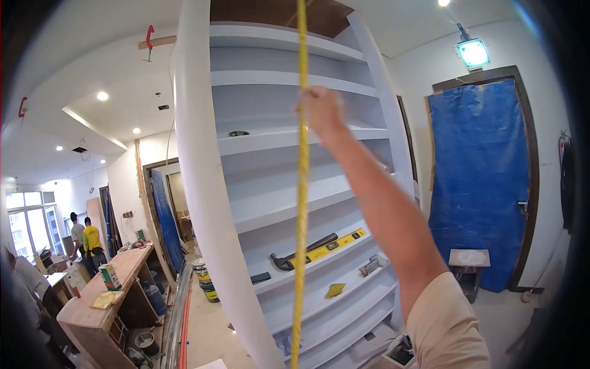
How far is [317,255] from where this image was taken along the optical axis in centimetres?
77.6

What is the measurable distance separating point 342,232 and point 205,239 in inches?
25.35

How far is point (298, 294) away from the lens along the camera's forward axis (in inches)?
11.48

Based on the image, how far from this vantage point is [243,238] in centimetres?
79.7

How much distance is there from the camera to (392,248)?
0.224m

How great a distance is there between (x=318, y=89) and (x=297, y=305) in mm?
380

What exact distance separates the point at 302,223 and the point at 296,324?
20.2 cm

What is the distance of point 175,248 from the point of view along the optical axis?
320.5 cm

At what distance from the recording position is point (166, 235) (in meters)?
2.916

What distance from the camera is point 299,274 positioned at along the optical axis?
297mm

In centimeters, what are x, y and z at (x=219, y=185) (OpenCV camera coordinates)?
(-18.2, -0.2, 47.9)

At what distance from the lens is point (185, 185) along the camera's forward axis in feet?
1.610

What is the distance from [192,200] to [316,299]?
72.1 cm

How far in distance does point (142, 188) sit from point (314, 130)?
134.60 inches

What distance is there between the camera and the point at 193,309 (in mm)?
1947

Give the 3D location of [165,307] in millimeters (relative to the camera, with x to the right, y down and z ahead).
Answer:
(-1645, 1624, 1738)

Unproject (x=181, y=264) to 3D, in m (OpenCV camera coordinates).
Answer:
(-2.197, 1.603, 3.212)
